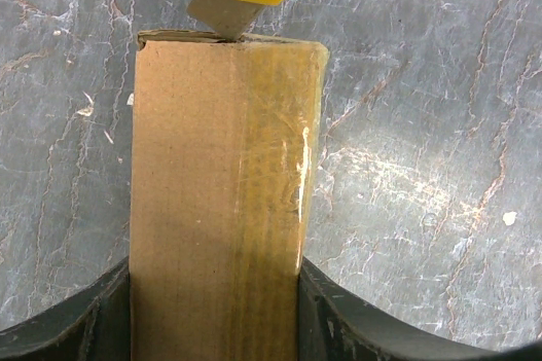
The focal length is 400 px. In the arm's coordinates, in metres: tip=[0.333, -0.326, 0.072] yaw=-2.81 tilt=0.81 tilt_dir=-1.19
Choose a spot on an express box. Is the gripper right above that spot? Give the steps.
Express box: at (218, 221)
Spot straight below the gripper: (212, 264)
Error right in the image ≈ 0.004 m
Error up in the image ≈ 0.019 m
Image right, in the arm's axes = (cos(yaw), sin(yaw)) = (cos(-2.81), sin(-2.81)) = (-0.946, -0.326)
Image up, in the arm's axes = (-sin(yaw), cos(yaw)) = (0.326, -0.946)
Move = error right × image right + error up × image up = 0.004 × (-0.946, -0.326) + 0.019 × (0.326, -0.946) = (0.002, -0.019) m
Goal = tip + move = (0.333, -0.326) + (0.002, -0.019) = (0.335, -0.345) m
Length of the move = √(0.002² + (-0.019)²) = 0.019 m
Lined up (within 0.02 m)? 0.019 < 0.02, so yes
